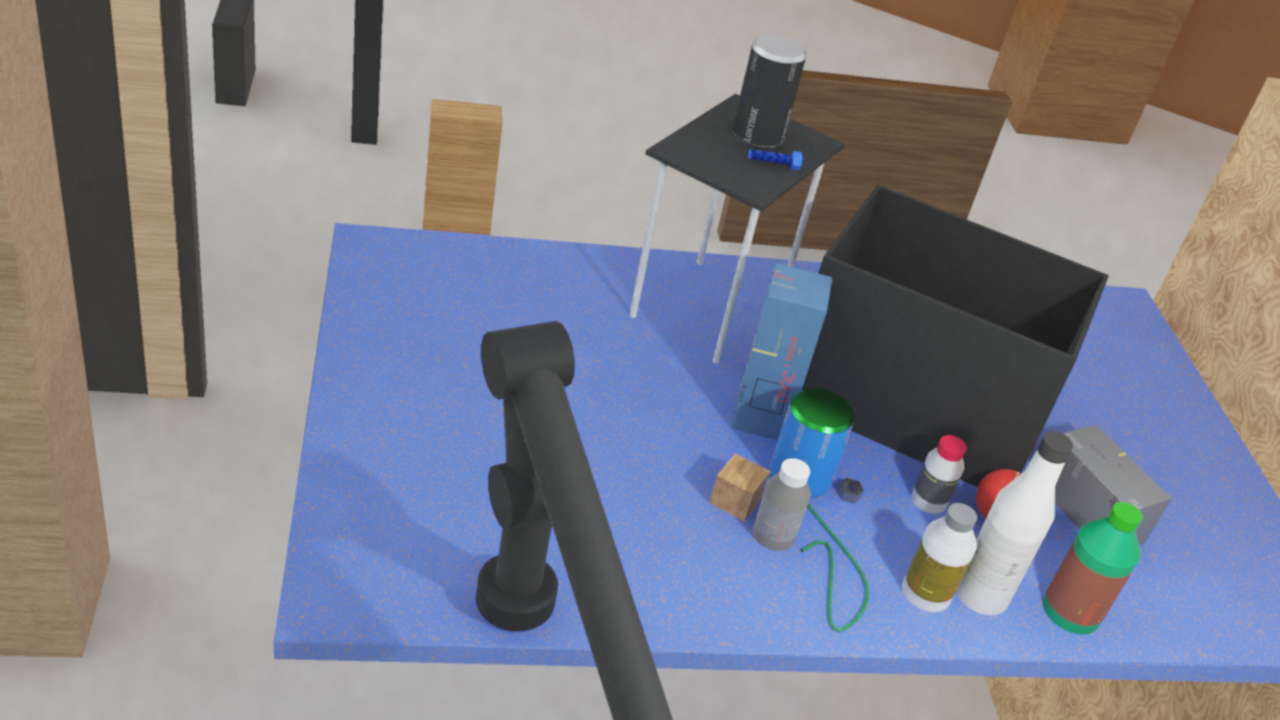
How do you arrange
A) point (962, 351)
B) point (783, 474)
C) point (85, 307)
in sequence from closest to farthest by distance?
point (783, 474) → point (962, 351) → point (85, 307)

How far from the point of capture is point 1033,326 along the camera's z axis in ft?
5.425

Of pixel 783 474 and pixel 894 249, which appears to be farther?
pixel 894 249

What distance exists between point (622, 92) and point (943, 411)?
2.691 metres

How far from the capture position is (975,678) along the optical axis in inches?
98.36

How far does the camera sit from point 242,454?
2.632 metres

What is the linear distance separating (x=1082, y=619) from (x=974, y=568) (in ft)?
0.423

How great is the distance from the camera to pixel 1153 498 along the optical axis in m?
1.497

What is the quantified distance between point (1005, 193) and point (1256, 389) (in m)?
2.280

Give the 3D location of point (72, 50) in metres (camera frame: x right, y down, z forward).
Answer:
(-0.956, -0.521, 2.216)

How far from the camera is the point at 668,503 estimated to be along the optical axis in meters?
1.473

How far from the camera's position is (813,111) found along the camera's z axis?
128.74 inches

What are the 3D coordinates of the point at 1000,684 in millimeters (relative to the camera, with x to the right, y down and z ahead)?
(668, 601, 2437)

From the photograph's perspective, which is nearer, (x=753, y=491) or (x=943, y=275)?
(x=753, y=491)

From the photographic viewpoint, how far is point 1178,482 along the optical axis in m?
1.648

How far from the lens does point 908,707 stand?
7.939ft

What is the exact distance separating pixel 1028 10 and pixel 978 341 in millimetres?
3102
